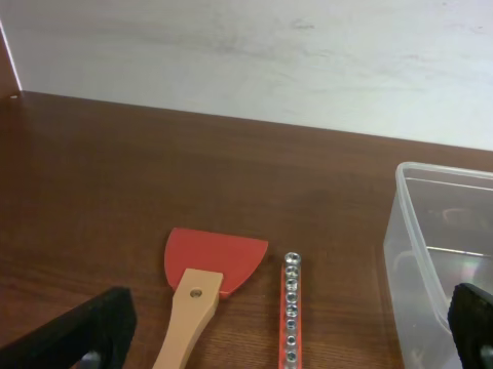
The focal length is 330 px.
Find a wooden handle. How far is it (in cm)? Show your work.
Location: (196, 292)
Endpoints: (171, 316), (204, 326)
Span in pixels = sqrt((204 - 171)^2 + (326 - 316)^2) = 34 px
Physical span: about 2.6 cm
Distance = focal length * physical span / span in pixels = 330 * 2.6 / 34 = 25.2 cm
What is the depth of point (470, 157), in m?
0.591
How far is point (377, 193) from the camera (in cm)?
46.1
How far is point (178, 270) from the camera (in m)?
0.292
